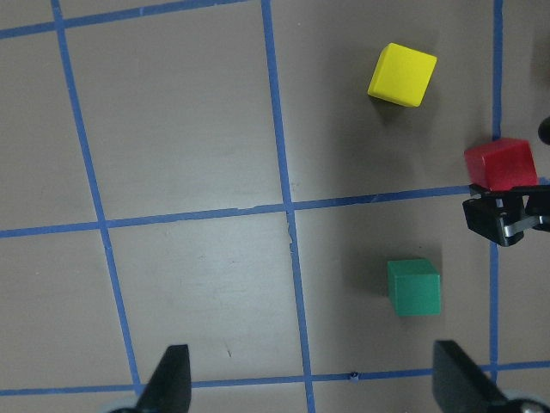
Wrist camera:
Input: From where this photo was taken, how far away is the surface at x=204, y=33, in cm? No need to be exact. Answer in JSON.
Output: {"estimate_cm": 45}
Input: how far away is the surface at x=281, y=315 from the camera in this shot
Answer in cm. No need to be exact. Answer in JSON.
Output: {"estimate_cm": 52}
Input: distance from the surface at x=531, y=287 to the surface at x=468, y=216, in cm? No need to be exact. Answer in JSON.
Output: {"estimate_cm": 19}
